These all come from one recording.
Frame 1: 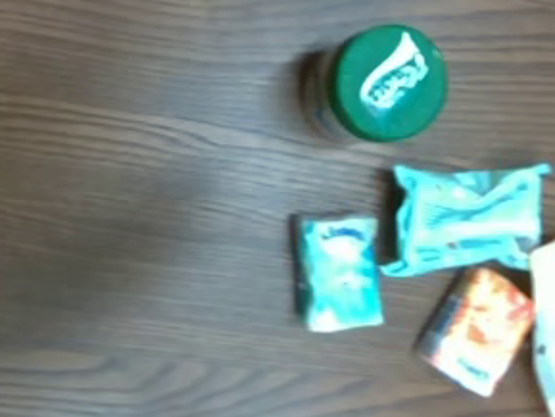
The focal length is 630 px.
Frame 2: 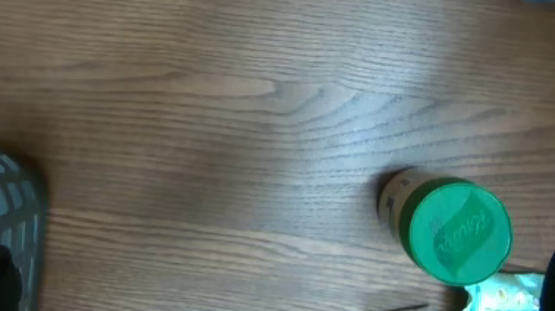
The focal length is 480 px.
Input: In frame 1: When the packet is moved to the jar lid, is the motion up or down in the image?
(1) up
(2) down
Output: (1)
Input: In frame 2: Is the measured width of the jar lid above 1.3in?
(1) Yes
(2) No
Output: (1)
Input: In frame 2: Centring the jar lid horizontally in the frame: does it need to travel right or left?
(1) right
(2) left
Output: (2)
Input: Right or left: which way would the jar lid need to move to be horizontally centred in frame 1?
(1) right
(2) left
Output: (2)
